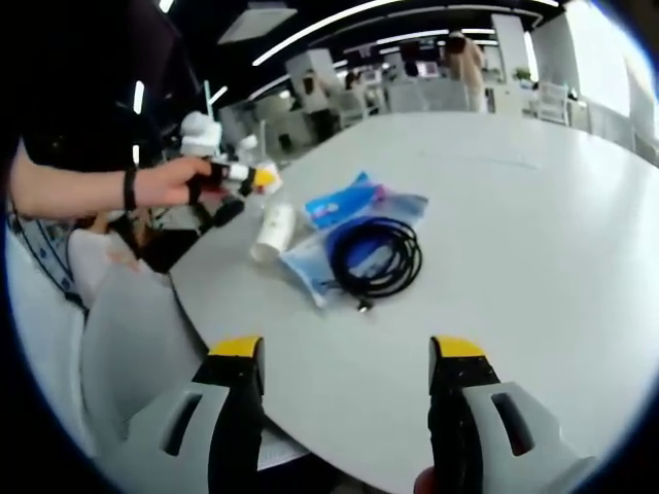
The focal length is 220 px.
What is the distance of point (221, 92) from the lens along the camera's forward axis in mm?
3304

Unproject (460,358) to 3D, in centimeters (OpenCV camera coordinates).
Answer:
(5.5, 5.2, 7.6)

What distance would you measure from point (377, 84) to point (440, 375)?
376.5cm

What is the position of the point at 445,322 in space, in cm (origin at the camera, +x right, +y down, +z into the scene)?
(10.1, 7.7, 17.9)

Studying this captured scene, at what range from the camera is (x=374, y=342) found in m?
0.19

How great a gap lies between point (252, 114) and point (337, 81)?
1.93 metres

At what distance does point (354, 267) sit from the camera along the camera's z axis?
0.872 feet

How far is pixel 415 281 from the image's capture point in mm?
226

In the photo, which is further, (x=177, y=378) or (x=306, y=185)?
(x=306, y=185)

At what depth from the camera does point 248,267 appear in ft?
1.12

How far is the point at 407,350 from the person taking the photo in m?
0.17

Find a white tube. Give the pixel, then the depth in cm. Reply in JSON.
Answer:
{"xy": [273, 232], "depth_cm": 30.3}

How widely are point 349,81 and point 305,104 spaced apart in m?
0.76

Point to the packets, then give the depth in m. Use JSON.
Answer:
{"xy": [345, 206], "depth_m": 0.345}

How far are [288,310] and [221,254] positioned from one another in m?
0.24

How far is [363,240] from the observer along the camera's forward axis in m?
0.28

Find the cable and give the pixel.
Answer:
[376, 257]

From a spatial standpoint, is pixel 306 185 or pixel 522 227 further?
pixel 306 185

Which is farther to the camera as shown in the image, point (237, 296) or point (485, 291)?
point (237, 296)

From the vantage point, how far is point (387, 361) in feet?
0.56
